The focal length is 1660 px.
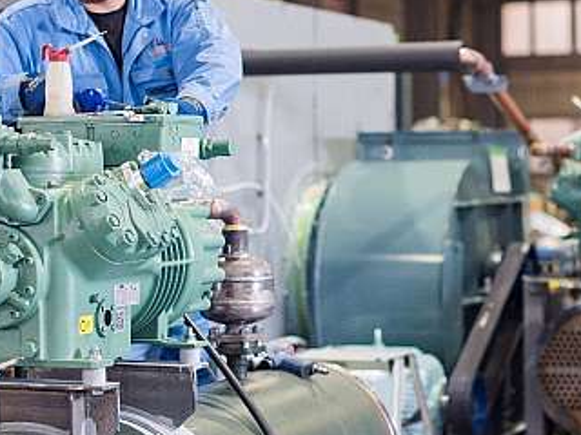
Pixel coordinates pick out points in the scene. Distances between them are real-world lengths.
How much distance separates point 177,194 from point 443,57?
2447mm

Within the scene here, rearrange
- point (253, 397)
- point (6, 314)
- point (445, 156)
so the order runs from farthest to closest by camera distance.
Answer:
point (445, 156)
point (253, 397)
point (6, 314)

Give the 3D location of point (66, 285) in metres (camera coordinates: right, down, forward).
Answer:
(-0.36, 0.11, 2.68)

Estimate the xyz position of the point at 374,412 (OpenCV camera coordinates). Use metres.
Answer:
(0.19, 0.43, 3.67)

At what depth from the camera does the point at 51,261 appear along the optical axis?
2673 millimetres

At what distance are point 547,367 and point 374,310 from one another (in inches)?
36.0

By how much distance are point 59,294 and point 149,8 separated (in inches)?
39.5

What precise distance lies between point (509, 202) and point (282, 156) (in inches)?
47.6

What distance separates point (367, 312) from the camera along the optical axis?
6331 millimetres

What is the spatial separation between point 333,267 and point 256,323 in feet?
9.06

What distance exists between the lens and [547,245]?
6.19 meters

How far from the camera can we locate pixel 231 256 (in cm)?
352

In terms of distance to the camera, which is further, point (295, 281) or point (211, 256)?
point (295, 281)

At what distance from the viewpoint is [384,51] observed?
551 cm

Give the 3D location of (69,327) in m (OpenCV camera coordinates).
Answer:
(-0.35, 0.18, 2.69)

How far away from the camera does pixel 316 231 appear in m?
6.41

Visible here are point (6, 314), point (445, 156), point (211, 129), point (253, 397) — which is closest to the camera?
point (6, 314)

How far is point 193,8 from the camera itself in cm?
351

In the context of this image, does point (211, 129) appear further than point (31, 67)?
Yes

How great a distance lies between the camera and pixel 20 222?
264cm

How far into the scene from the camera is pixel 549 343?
18.5 ft

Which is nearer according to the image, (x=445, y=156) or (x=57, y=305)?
(x=57, y=305)

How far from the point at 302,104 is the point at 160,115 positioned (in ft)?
12.2
